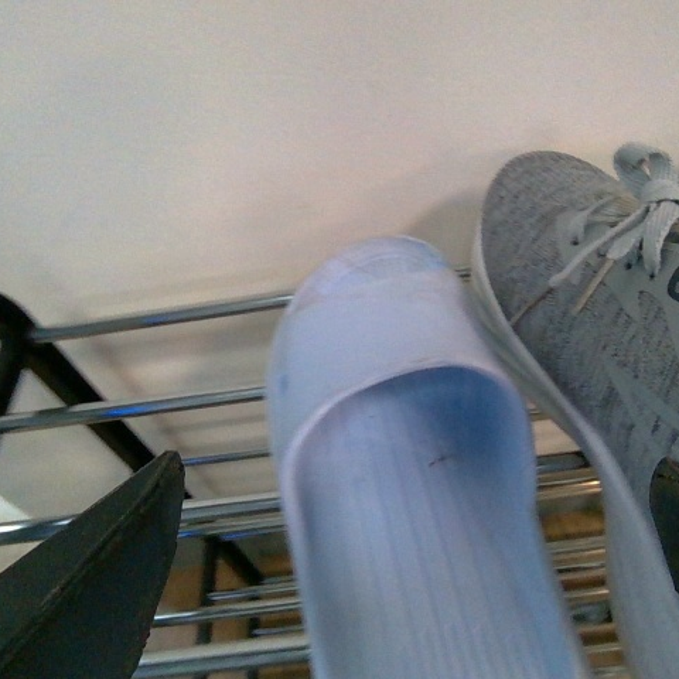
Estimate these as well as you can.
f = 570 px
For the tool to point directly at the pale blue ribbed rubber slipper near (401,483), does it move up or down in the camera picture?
down
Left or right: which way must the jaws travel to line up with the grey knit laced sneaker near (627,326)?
right
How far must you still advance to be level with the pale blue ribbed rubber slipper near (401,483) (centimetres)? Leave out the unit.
8.8
